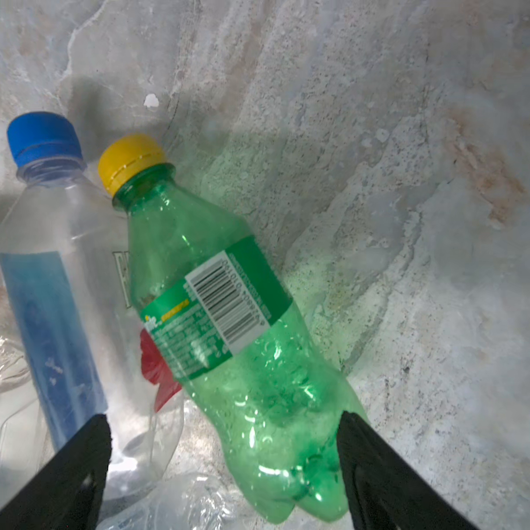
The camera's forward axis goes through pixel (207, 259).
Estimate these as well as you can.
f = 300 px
<question>Hey, could you tell me where the green bottle sits relative to the gripper camera? Give me x, y, z in mm, with the axes defined as x right, y down, z forward.</question>
<answer>(0, 18, 105)</answer>
